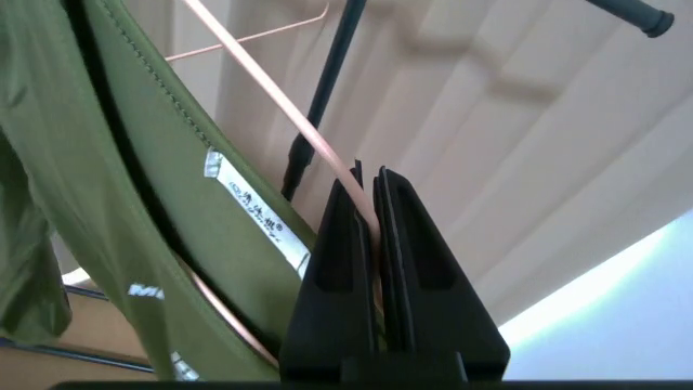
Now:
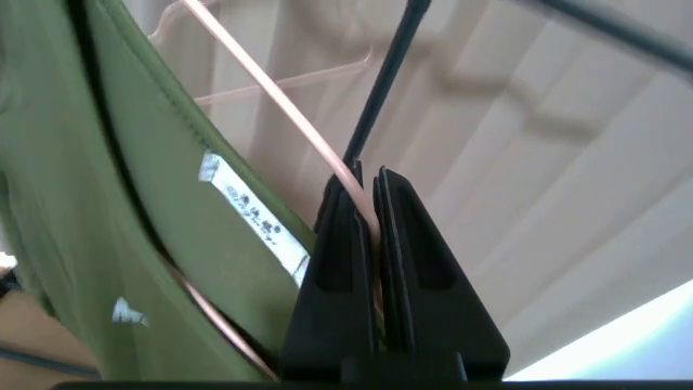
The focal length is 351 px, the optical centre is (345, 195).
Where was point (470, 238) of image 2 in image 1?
[440, 205]
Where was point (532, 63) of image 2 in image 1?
[495, 23]
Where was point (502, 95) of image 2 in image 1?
[466, 57]
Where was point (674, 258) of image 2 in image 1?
[631, 215]
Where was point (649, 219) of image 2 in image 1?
[608, 178]
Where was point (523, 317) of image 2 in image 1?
[494, 280]
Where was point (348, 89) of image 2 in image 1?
[311, 53]
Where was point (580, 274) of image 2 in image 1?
[546, 235]
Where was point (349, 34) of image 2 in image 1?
out of view
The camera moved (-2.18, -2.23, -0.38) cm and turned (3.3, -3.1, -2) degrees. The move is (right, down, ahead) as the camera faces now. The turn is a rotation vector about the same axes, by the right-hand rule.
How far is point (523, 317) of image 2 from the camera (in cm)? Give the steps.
Match in image 1: (494, 280)
Lens distortion: small
Without the rotation = (494, 280) rotated by (-3.3, 3.1, 2) degrees = (516, 310)
Shift in x = 516 − 523 = -7 px, too small to triangulate
Estimated depth ≈ 88.0 cm
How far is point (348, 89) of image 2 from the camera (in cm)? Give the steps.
Match in image 1: (311, 53)
Lens distortion: small
Without the rotation = (311, 53) rotated by (-3.3, 3.1, 2) degrees = (335, 76)
Shift in x = 335 − 348 = -13 px
Pixels from centre = 335 − 345 = -10 px
Depth = (focal length × move right − pixels from centre × move ahead) ÷ shift = (351 × (-2.18) − (-10) × (-0.38)) ÷ (-13) = (-765.18 − 3.8) ÷ (-13) = -768.98 ÷ (-13) = 59.2 cm
